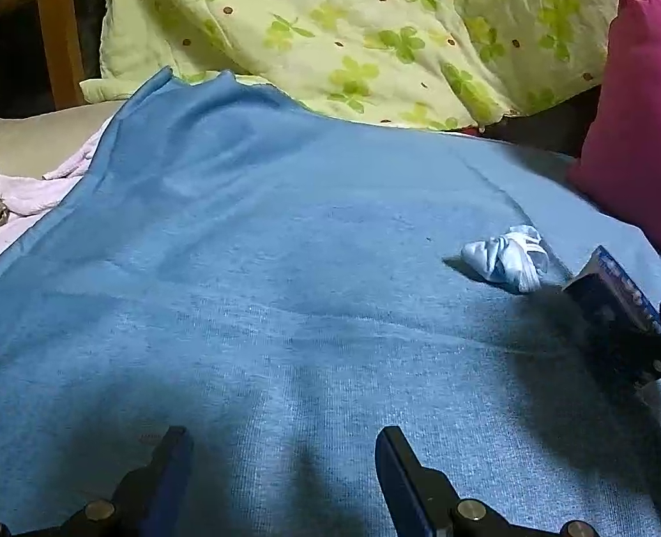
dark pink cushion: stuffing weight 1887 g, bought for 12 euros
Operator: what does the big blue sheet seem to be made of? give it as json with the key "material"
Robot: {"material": "fabric"}
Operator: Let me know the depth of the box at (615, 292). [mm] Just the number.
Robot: 183
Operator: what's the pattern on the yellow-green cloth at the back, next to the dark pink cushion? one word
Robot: flowers
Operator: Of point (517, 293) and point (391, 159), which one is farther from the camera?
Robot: point (391, 159)
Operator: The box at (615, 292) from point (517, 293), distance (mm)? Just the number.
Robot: 87
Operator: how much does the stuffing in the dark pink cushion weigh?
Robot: 1887 g
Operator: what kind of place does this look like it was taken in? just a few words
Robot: on a bed or couch
